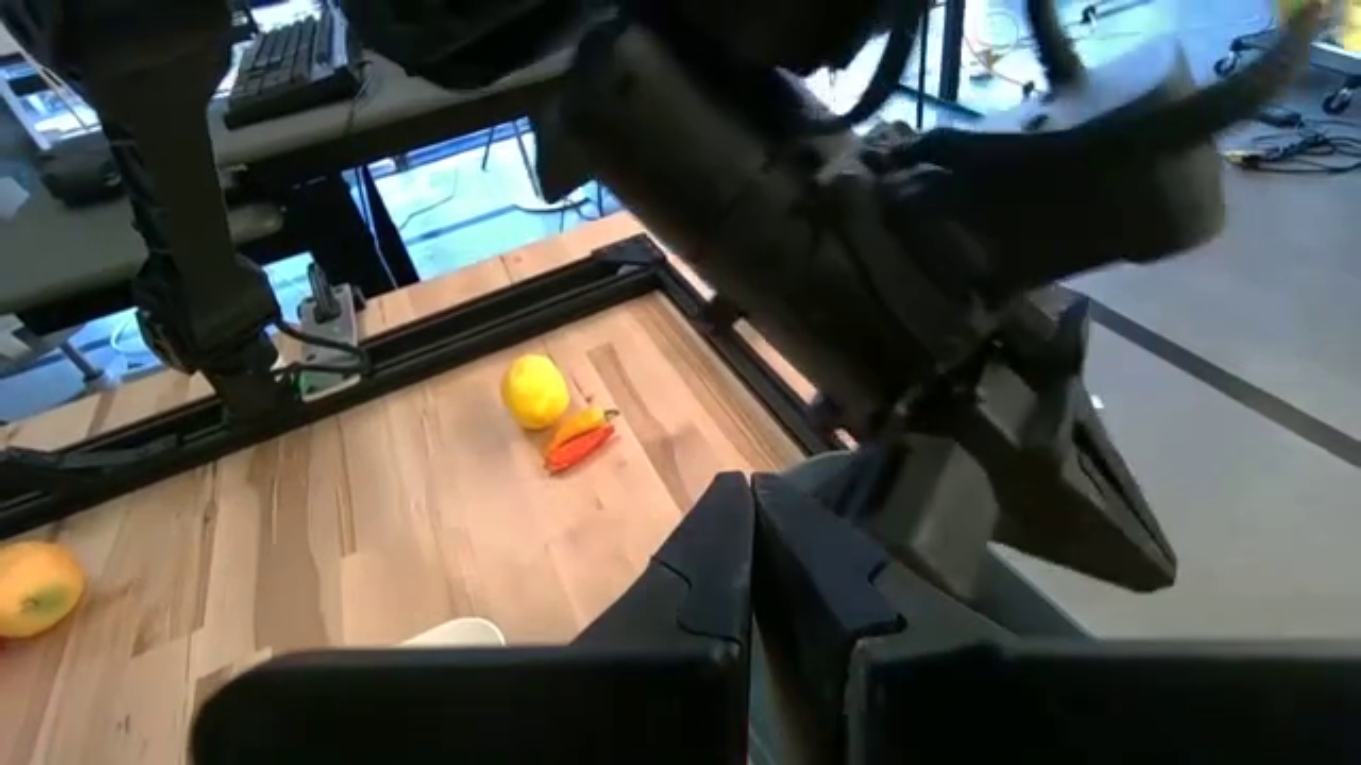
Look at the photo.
### Which way does the small carrot at (x=579, y=447) have to go in the picture to reach the fruit at (x=39, y=570)? Up or down?
down

### In the image, to move the fruit at (x=39, y=570) to the lemon at (x=536, y=396), is the direction down or up?
up

### With the lemon at (x=536, y=396) as the goal, is the required motion of the fruit at (x=39, y=570) to the left or to the right in the image?
right

### Which direction, right or left, gets the fruit at (x=39, y=570) over to the small carrot at (x=579, y=447)?
right

